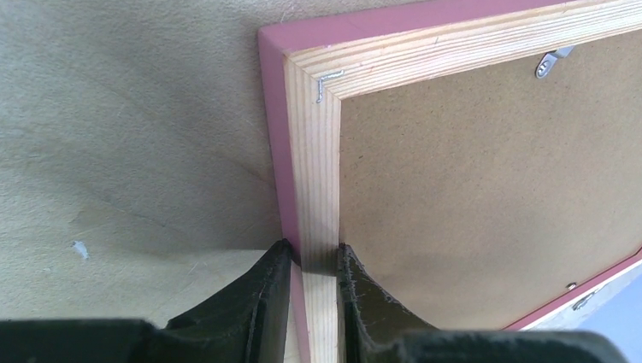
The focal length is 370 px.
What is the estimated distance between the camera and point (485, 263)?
0.23m

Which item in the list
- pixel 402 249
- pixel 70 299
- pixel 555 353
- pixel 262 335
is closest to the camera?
pixel 555 353

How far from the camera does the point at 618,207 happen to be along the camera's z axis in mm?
277

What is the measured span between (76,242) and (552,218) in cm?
25.3

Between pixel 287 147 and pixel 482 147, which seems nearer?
pixel 287 147

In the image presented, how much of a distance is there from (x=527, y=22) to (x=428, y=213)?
3.35 inches

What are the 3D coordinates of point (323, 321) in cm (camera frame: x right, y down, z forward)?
(0.1, 6.5, 17.0)

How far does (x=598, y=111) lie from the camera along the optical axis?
6.84 inches

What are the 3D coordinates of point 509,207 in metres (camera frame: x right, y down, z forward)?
(0.103, 0.014, 0.195)

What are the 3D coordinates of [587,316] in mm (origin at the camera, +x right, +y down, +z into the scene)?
(488, 247, 642)

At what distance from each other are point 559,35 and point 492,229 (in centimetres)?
11.7

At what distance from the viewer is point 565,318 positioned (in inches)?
20.71

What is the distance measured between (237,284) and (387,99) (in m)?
0.07

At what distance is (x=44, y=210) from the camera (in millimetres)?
101

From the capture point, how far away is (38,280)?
0.371ft

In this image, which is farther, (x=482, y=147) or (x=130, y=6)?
(x=482, y=147)

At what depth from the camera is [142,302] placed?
0.14 m

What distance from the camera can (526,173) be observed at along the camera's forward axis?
18.0cm

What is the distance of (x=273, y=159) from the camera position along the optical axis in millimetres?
120

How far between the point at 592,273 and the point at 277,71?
450mm

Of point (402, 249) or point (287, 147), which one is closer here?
point (287, 147)

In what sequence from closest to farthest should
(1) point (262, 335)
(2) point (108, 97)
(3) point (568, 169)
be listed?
(1) point (262, 335) < (2) point (108, 97) < (3) point (568, 169)

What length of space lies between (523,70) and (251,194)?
0.356 feet
